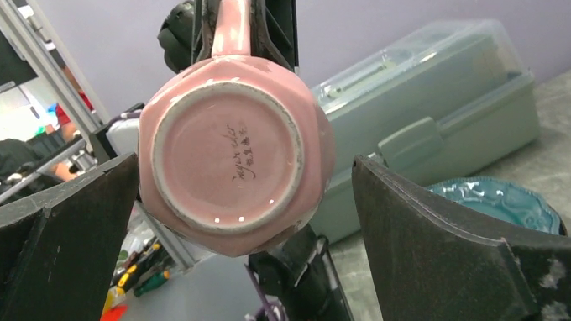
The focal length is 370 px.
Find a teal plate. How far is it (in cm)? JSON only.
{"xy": [495, 203], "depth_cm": 46.4}
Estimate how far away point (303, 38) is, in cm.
72.5
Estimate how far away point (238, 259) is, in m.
0.716
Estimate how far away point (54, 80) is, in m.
0.702
